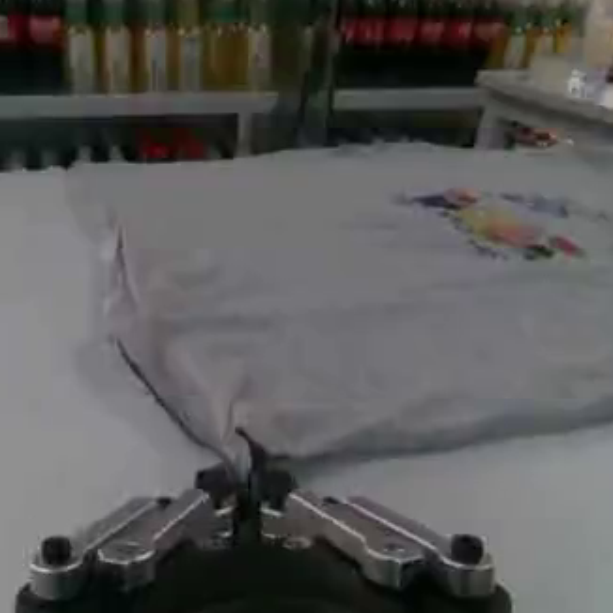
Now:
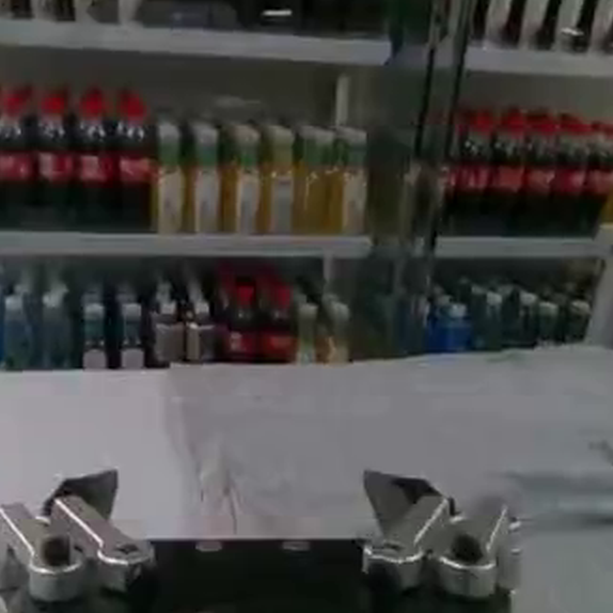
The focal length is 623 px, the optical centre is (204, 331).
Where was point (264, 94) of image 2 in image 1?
out of view
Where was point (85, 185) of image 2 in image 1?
out of view
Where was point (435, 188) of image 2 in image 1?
[332, 43]
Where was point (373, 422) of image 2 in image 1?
[233, 193]
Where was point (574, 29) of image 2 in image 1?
out of view
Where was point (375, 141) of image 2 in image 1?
out of view
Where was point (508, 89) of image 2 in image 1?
out of view
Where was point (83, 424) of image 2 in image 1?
[3, 202]
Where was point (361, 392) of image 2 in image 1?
[229, 177]
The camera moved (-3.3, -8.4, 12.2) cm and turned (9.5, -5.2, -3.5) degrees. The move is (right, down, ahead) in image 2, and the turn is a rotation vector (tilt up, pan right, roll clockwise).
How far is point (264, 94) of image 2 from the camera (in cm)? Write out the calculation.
Same point in image 1: out of view, so can't triangulate
Depth by eye ~ 146.2 cm
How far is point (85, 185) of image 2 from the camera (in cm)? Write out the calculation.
Same point in image 1: out of view, so can't triangulate
Depth by eye ~ 113.2 cm
